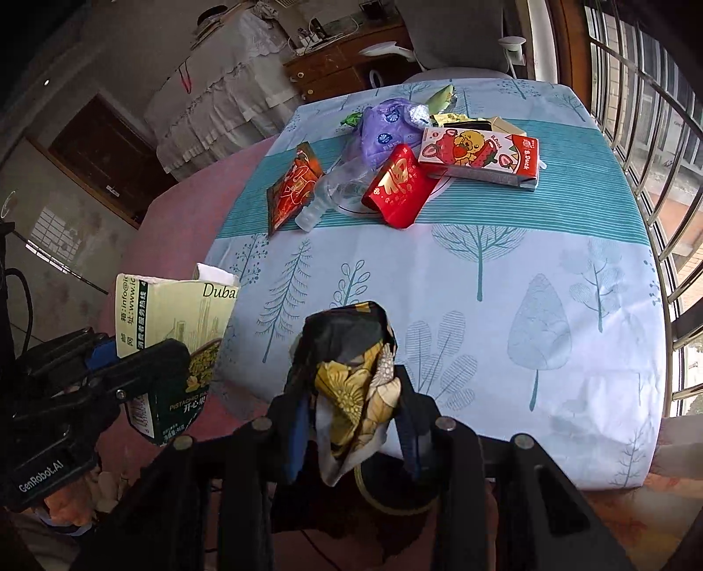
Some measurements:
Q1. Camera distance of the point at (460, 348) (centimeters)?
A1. 20.5 cm from the camera.

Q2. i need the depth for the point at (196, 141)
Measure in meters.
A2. It's roughly 1.469 m from the lens.

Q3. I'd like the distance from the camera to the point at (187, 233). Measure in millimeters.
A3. The point at (187, 233) sits about 873 mm away.

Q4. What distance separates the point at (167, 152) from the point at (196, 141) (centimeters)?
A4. Best guess: 48.4 cm.

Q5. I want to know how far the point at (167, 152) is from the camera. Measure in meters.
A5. About 1.632 m.

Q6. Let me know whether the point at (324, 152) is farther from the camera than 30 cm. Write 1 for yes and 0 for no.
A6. 1

